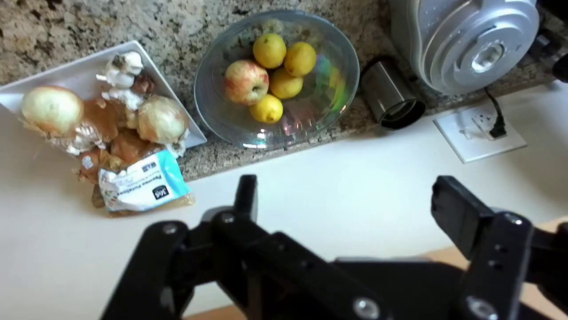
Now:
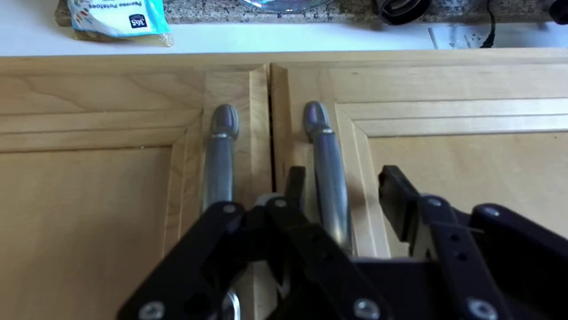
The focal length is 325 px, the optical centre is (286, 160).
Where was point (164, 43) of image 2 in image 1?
[187, 202]
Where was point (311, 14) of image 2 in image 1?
[315, 139]
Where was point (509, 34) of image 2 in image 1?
[519, 103]
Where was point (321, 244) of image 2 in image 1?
on the gripper
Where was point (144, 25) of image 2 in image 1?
[167, 193]
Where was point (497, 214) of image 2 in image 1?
on the gripper
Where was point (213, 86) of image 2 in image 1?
out of view
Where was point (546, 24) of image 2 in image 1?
[555, 82]
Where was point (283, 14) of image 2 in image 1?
[289, 146]
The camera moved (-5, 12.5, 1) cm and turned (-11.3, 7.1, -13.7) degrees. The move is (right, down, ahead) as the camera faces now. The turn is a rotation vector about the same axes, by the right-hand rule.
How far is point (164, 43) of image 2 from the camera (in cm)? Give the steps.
In image 1: (187, 202)
Lens distortion: small
Without the rotation = (187, 202) rotated by (11.3, -7.1, 13.7) degrees = (141, 108)
Shift in y = 108 - 43 = 65 px
Pixels from centre = 108 - 160 = -52 px
Depth = (focal length · move down - pixels from centre · move ahead) / shift = (325 · 12.5 - (-52) · 1) / 65 = (4062.5 - (-52)) / 65 = 4114.5 / 65 = 63.3 cm
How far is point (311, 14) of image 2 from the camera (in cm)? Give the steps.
In image 1: (315, 139)
Lens distortion: small
Without the rotation = (315, 139) rotated by (11.3, -7.1, 13.7) degrees = (287, 77)
Shift in y = 77 - 14 = 63 px
Pixels from centre = 77 - 160 = -83 px
Depth = (focal length · move down - pixels from centre · move ahead) / shift = (325 · 12.5 - (-83) · 1) / 63 = (4062.5 - (-83)) / 63 = 4145.5 / 63 = 65.8 cm
